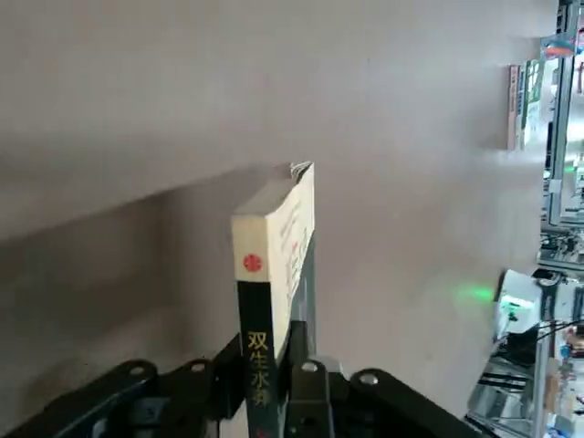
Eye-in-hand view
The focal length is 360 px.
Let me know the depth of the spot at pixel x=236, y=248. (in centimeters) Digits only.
9.0
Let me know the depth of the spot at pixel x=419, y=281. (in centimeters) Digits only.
64.4
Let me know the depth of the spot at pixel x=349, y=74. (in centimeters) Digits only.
41.9
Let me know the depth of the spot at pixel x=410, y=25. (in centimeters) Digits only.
51.5
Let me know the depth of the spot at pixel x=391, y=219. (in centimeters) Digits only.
53.7
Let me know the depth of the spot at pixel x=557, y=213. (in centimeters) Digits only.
211.7
